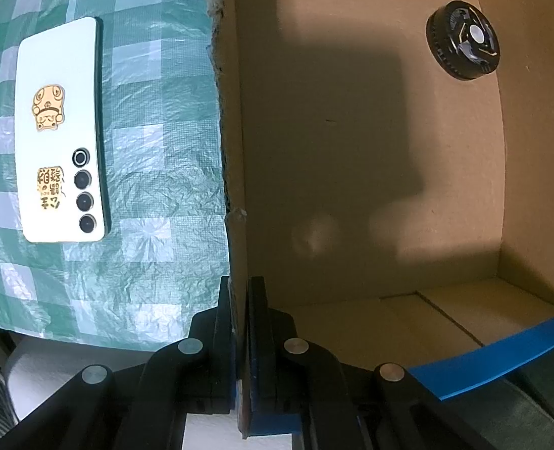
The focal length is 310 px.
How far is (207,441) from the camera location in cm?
39.8

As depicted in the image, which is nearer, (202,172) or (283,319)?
(283,319)

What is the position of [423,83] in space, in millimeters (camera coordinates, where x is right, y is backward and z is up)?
(109, -188, 98)

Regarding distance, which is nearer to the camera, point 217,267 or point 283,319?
point 283,319

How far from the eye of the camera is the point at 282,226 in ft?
0.642

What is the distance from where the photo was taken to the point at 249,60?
17.4 centimetres

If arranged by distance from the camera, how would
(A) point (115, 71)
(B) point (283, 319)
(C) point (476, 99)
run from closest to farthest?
(B) point (283, 319)
(A) point (115, 71)
(C) point (476, 99)

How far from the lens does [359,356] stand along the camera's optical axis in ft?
0.488

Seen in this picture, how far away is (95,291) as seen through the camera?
192 mm

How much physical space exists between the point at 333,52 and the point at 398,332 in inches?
7.04

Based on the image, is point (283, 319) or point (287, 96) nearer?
point (283, 319)

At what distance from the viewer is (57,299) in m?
0.190

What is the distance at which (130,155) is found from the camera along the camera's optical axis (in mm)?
179

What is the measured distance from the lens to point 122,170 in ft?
0.590

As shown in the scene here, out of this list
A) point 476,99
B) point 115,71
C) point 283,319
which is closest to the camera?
point 283,319

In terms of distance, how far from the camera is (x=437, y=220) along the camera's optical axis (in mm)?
208

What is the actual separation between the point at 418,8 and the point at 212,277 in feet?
0.829

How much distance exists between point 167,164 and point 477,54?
22.9 cm

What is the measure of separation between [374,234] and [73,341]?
243 millimetres

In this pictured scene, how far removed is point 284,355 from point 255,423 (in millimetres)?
43

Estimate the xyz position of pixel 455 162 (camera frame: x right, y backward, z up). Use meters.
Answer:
(0.135, -0.202, 0.044)

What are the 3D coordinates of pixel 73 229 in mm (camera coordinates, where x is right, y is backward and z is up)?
(-138, -178, -5)

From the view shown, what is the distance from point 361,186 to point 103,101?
0.591 feet
